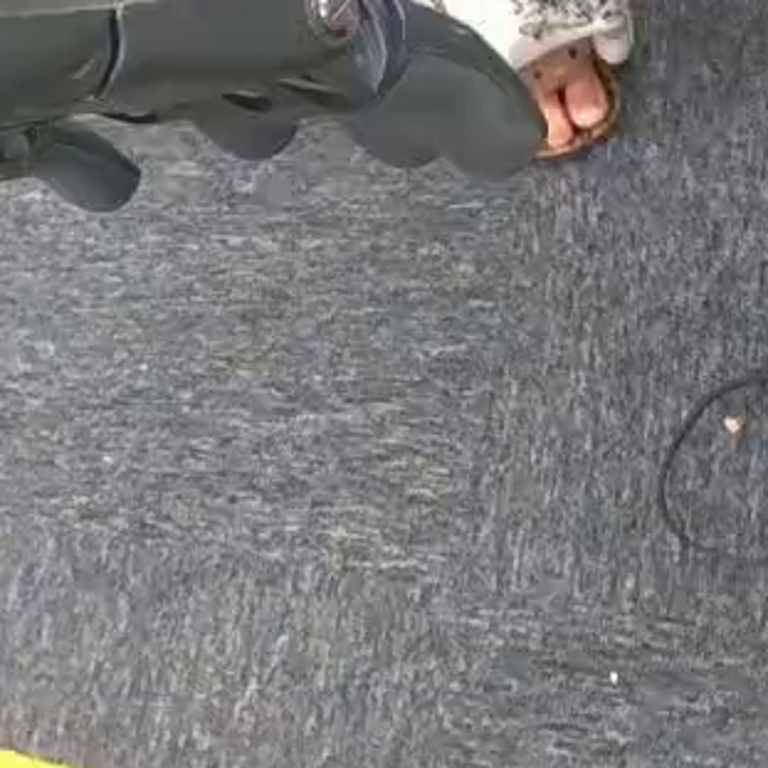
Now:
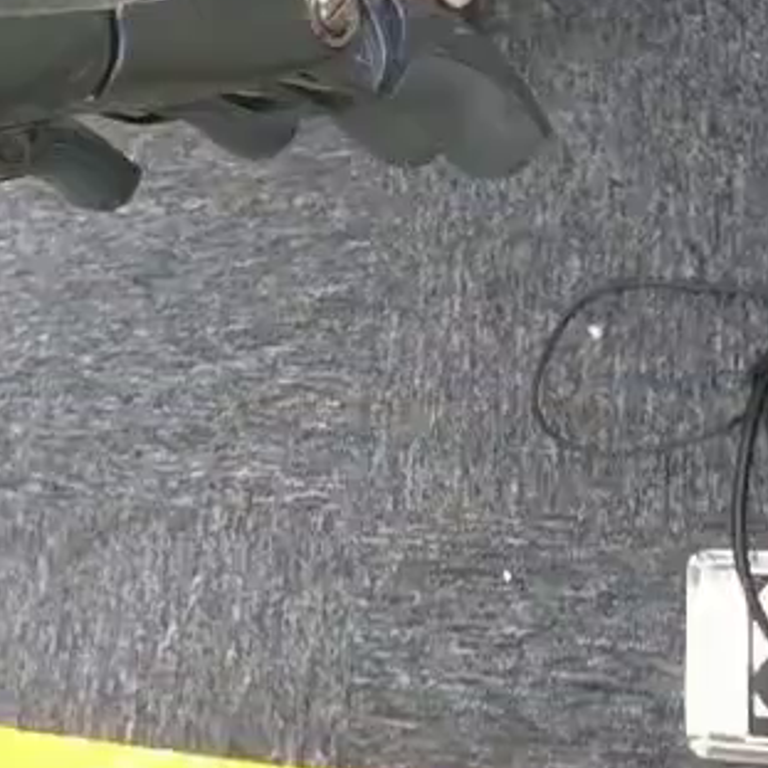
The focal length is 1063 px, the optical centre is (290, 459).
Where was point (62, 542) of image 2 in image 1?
[146, 582]
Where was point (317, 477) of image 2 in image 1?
[418, 547]
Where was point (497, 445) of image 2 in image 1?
[615, 535]
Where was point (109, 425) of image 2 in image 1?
[204, 467]
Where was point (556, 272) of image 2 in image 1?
[694, 356]
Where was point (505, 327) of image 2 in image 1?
[633, 409]
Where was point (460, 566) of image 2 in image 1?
[564, 660]
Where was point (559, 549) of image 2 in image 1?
[673, 655]
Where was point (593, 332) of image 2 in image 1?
[730, 425]
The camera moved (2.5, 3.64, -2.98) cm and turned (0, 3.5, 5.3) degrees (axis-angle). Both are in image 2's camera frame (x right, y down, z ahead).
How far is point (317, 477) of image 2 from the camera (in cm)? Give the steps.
Same point in image 1: (418, 547)
Lens distortion: small
With the camera's turn undone = (418, 547) rotated by (0, -3.5, -5.3) degrees = (360, 537)
Shift in y = 537 − 477 = 60 px
Pixels from centre = 537 − 459 = 78 px
Depth = (focal length × move down − pixels from centre × move ahead) / shift = (1063 × 3.64 − 78 × (-2.98)) / 60 = (3869.32 − (-232.44)) / 60 = 4101.76 / 60 = 68.4 cm
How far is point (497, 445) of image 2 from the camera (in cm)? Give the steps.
Same point in image 1: (615, 535)
Lens distortion: small
With the camera's turn undone = (615, 535) rotated by (0, -3.5, -5.3) degrees = (551, 507)
Shift in y = 507 − 445 = 62 px
Pixels from centre = 507 − 459 = 48 px
Depth = (focal length × move down − pixels from centre × move ahead) / shift = (1063 × 3.64 − 48 × (-2.98)) / 62 = (3869.32 − (-143.04)) / 62 = 4012.36 / 62 = 64.7 cm
